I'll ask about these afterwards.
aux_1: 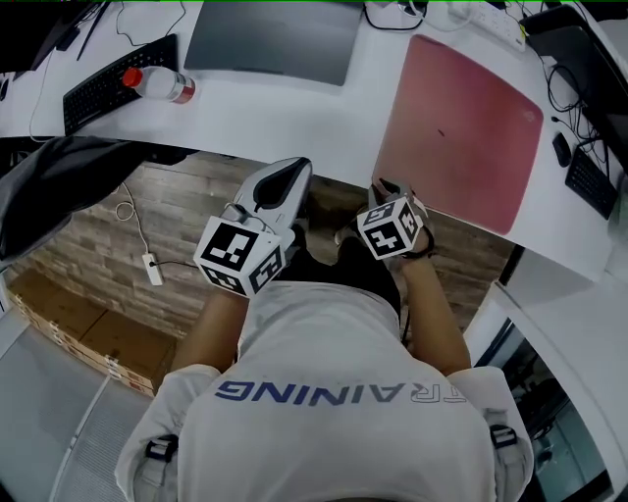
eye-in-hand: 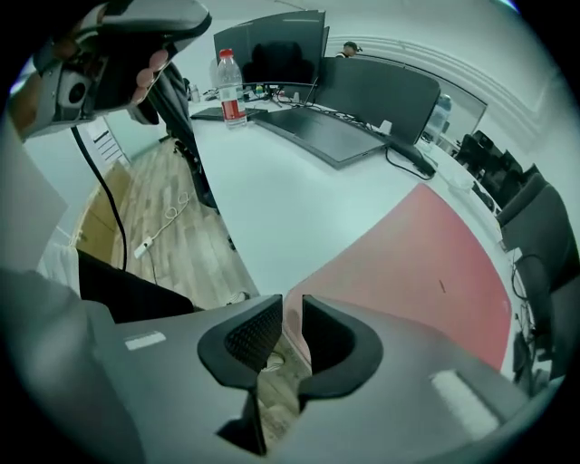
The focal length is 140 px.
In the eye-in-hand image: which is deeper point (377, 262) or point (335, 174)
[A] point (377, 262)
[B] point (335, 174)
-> [B]
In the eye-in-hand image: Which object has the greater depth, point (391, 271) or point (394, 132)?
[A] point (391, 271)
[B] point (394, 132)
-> [B]
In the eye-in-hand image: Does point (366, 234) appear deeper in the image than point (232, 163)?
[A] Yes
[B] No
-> [B]
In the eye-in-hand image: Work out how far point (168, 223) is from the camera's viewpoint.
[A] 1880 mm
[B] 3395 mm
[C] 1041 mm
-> [C]
